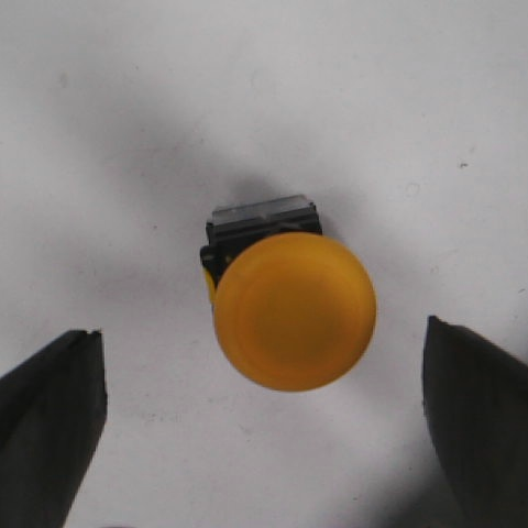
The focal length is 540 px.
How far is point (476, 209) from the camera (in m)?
0.204
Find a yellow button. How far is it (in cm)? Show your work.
Position in the image: (296, 297)
Edges: (215, 311), (375, 311)
Size in the image = 375 − 215 = 160 px
Actual size ≈ 3.8 cm
Depth = focal length × actual size / size in the image = 540 × 3.8 / 160 = 12.8 cm
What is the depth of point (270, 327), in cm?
12.4
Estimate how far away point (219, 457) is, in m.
0.215
